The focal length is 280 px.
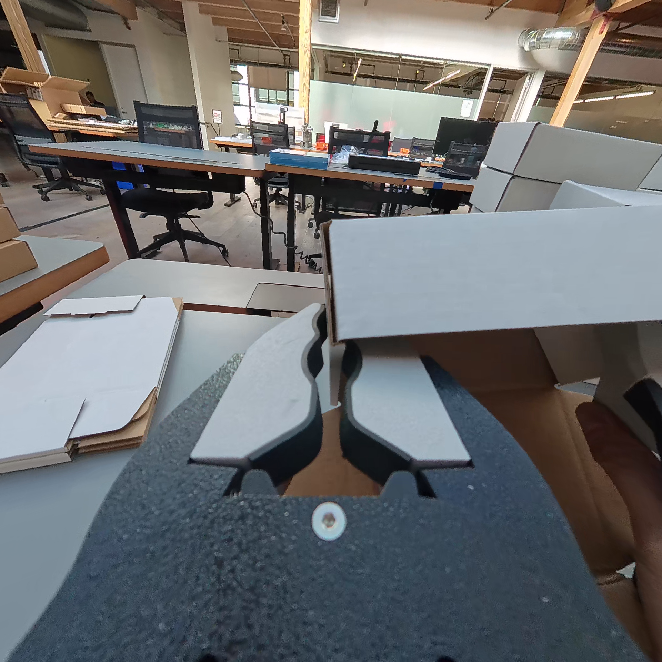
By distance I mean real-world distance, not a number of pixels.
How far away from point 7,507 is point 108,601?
0.271m

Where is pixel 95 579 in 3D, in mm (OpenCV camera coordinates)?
(-38, 41, 45)

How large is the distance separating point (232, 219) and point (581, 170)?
3.588 metres

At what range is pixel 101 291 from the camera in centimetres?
44.7

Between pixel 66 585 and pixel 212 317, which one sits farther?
pixel 212 317

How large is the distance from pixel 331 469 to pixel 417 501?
13.5 cm

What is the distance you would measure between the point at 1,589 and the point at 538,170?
59.7 centimetres

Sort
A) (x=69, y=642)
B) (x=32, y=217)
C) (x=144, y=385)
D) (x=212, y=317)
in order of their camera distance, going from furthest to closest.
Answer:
(x=32, y=217), (x=212, y=317), (x=144, y=385), (x=69, y=642)

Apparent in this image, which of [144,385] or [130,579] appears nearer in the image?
[130,579]

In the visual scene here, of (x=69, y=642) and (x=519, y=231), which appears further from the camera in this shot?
(x=519, y=231)

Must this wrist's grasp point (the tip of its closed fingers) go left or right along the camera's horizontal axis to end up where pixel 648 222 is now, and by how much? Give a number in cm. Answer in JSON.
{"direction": "right", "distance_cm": 11.7}

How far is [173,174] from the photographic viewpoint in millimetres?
1645

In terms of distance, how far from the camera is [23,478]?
216 mm

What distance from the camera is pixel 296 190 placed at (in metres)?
1.559

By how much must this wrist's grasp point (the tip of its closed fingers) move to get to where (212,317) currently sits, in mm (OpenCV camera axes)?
(-179, -9, 276)

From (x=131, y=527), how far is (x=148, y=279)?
54.4 centimetres

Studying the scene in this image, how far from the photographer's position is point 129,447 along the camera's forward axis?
0.797 ft

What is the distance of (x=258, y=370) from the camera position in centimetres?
8.7

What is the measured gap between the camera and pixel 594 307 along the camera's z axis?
87mm

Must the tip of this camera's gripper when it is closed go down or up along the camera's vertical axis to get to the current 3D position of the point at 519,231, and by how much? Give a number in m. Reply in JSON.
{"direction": "up", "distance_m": 0.026}

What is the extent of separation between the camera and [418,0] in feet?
16.104

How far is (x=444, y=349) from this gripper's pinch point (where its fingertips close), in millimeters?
98

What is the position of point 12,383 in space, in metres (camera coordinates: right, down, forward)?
(-0.306, 0.051, 0.267)

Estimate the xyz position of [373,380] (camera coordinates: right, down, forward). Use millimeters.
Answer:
(13, 15, 84)

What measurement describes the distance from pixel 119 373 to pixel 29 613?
0.180m

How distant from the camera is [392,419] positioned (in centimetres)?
7.2

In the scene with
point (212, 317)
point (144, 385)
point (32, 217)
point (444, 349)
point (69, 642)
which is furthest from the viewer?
point (32, 217)
